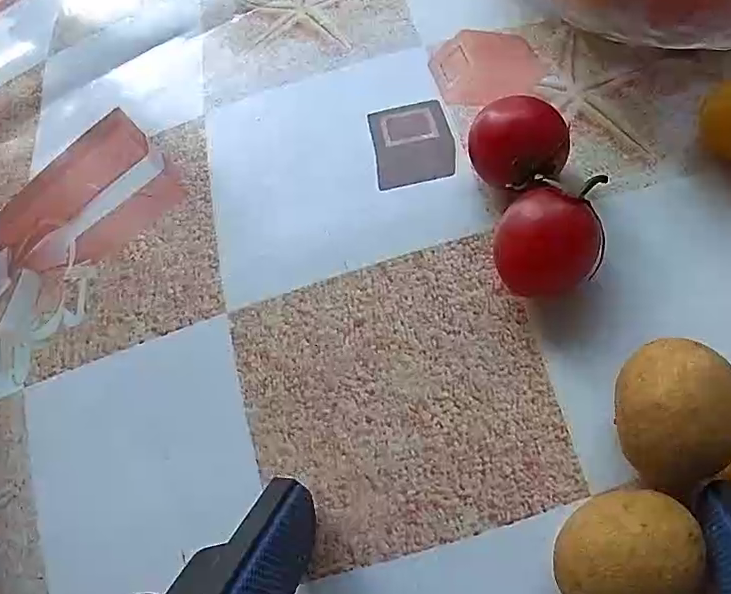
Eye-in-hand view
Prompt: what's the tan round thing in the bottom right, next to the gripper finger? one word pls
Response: Potato

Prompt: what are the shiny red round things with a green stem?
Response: They look like two tomatoes.

Prompt: In terms of depth, which comes first from the camera: the point at [396, 124] or the point at [613, 303]? Use a full sentence.
Response: In the depth comparison of the point at [396, 124] and the point at [613, 303], the closer one is the point at [613, 303].

Prompt: Estimate the real-world distance between the table at pixel [396, 380] and the point at [613, 303]. Use a full sentence.
Response: The distance from the table at pixel [396, 380] to the point at [613, 303] is 5.1cm.

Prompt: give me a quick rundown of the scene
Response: The gripper is over a surface with a shiny checkered covering, white squares alternating with sandy ones, printed with starfish and box shapes. There's produce on the right side, and part of a clear container shows at the top right. Both gripper fingers are visible along the bottom and right edges.

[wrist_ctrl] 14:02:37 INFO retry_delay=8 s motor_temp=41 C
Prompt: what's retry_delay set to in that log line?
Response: The retry delay is 8 s.

